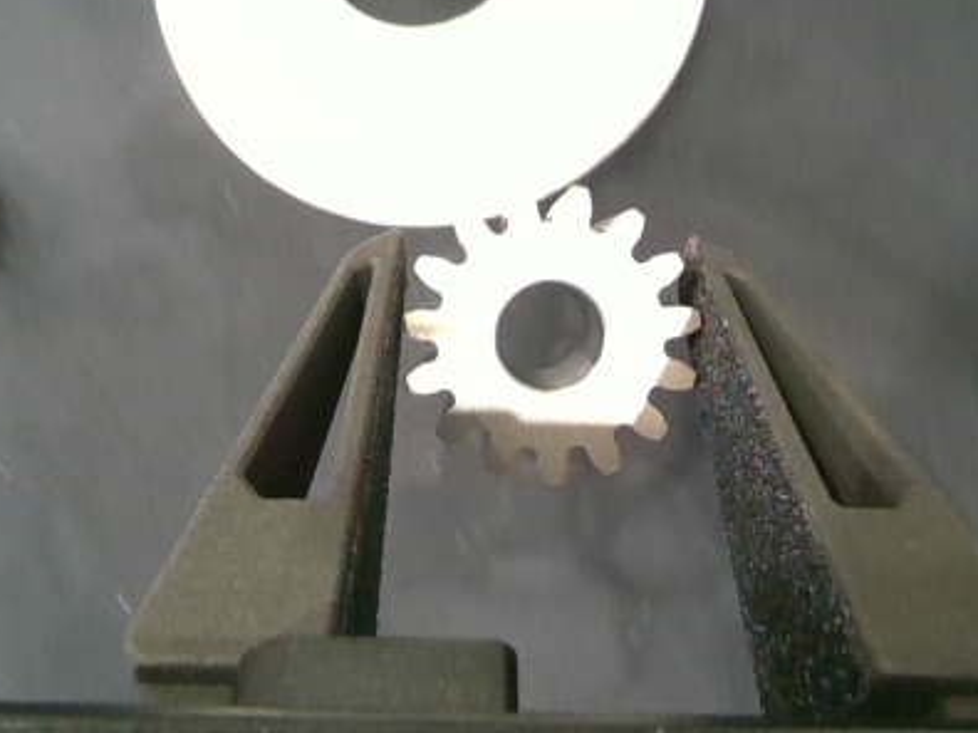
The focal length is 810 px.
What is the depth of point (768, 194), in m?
0.194
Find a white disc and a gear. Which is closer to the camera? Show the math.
White disc: pixel (412, 125), depth: about 19.5 cm
Gear: pixel (555, 248), depth: about 10.8 cm
Depths: 10.8 < 19.5
Answer: gear
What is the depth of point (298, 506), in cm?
7.3
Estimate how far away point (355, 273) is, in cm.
10.5
